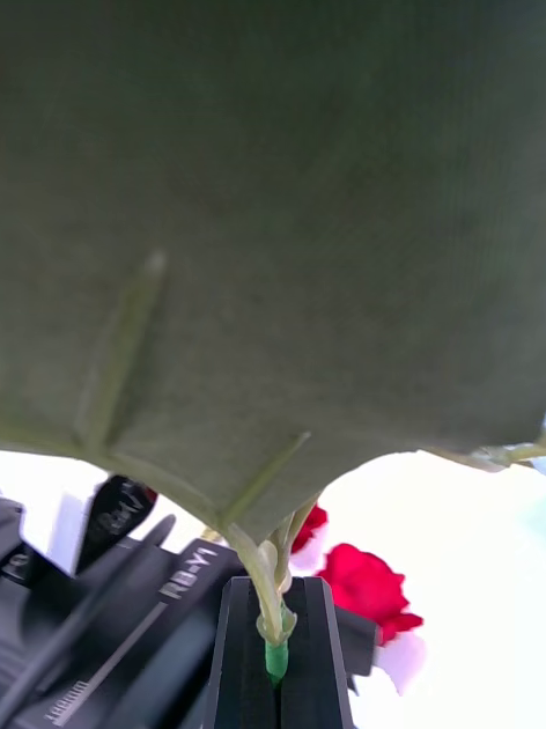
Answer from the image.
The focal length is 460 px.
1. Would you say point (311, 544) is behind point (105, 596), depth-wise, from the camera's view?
yes
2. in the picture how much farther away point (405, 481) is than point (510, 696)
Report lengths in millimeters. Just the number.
144
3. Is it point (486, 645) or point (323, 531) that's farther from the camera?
point (323, 531)
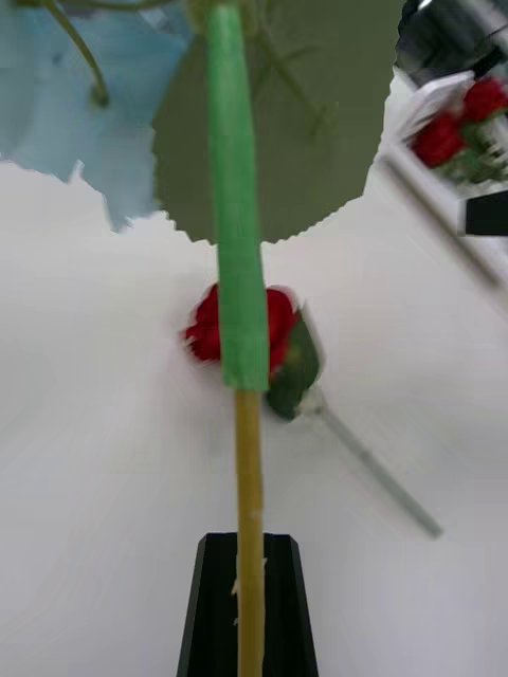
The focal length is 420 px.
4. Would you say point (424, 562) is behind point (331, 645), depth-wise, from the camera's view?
yes
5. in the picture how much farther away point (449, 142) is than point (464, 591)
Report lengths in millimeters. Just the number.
325
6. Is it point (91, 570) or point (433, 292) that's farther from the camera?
point (433, 292)
